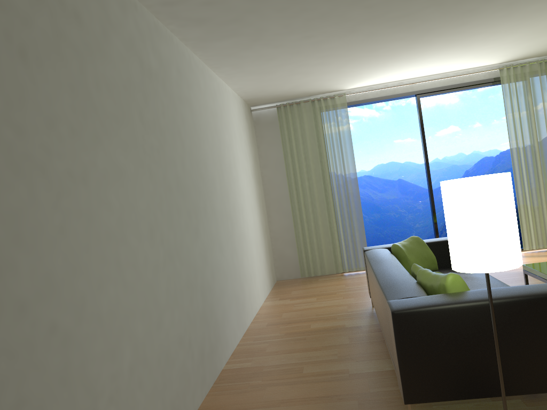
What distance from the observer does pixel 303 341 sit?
4.10 m

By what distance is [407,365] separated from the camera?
2376 millimetres

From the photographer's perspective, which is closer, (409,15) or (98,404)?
(98,404)

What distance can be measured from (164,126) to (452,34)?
10.6 feet

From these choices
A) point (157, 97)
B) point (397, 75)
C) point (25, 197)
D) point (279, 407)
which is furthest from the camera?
point (397, 75)

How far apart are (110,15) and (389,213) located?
11256 mm

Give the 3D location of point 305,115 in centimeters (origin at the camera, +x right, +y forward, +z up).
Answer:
(46, 688, 131)

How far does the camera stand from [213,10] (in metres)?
3.33

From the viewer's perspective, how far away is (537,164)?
6.53 metres

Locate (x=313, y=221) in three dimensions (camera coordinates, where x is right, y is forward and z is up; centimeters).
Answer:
(58, 694, -25)

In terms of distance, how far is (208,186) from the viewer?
4057 millimetres

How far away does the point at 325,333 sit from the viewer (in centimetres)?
422

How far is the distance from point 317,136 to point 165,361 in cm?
483

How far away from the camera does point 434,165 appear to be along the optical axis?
12738mm

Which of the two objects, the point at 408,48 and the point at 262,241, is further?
the point at 262,241

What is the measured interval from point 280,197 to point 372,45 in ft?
9.64

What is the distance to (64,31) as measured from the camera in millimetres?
2062

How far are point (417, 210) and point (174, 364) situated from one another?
36.4 ft

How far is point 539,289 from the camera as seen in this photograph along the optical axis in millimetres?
2377

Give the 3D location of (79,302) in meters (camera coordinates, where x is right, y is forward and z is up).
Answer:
(-0.77, 1.89, -0.39)

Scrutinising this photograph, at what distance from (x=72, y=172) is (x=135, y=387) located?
3.47 feet

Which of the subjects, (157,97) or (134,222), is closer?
(134,222)

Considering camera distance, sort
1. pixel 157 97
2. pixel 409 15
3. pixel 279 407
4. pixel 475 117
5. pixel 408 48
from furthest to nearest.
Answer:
pixel 475 117 > pixel 408 48 > pixel 409 15 > pixel 157 97 > pixel 279 407
